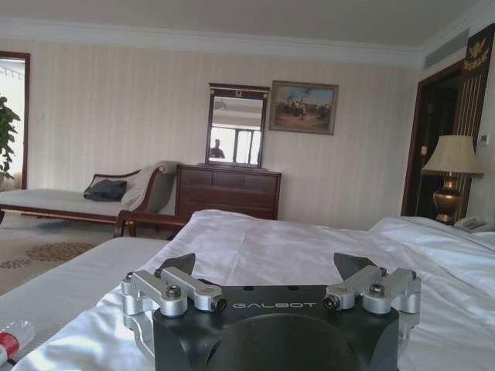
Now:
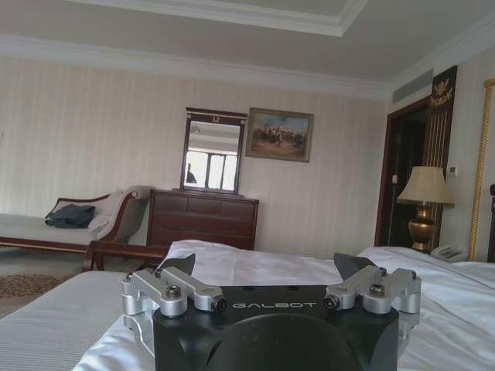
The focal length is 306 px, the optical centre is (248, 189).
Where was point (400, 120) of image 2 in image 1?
[431, 88]
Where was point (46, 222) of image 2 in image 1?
[85, 196]
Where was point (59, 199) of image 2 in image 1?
[95, 175]
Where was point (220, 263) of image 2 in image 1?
[233, 229]
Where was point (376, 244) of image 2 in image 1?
[402, 217]
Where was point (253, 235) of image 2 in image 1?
[275, 207]
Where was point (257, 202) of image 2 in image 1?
[279, 175]
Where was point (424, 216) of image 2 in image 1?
[450, 187]
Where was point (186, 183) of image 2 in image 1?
[211, 158]
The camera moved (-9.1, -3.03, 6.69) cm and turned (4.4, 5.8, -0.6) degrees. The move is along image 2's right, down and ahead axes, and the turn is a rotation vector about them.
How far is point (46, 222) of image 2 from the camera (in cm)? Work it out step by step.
Same point in image 1: (85, 196)
Lens distortion: small
With the camera's turn undone = (85, 196) rotated by (-4.4, -5.8, 0.6) degrees = (42, 219)
Shift in x = 42 - 46 = -4 px, too small to triangulate
Estimated depth ≈ 307.8 cm
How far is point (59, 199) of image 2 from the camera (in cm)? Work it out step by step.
Same point in image 1: (95, 175)
Lens distortion: small
With the camera's turn undone = (95, 175) rotated by (-4.4, -5.8, 0.6) degrees = (54, 197)
Shift in x = 54 - 59 = -5 px, too small to triangulate
Estimated depth ≈ 357.0 cm
